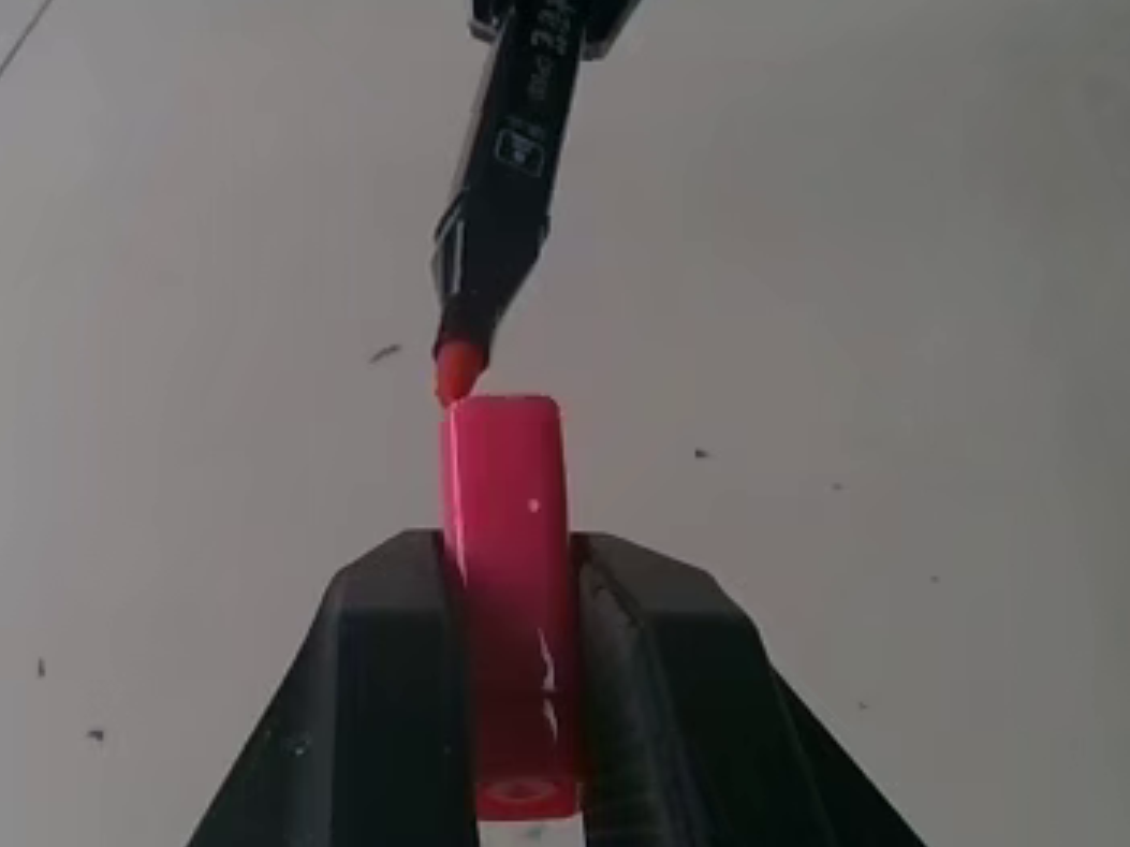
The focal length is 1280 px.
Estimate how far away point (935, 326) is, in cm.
23.0
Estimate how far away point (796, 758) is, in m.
0.07
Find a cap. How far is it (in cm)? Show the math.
Pixel: (507, 571)
Endpoints: (497, 398), (528, 819)
Apparent size = √((528 − 497)² + (819 − 398)²) = 422 px
Physical size ≈ 3.2 cm
Distance = focal length × physical size / apparent size = 1280 × 3.2 / 422 = 9.7 cm
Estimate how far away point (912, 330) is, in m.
0.23
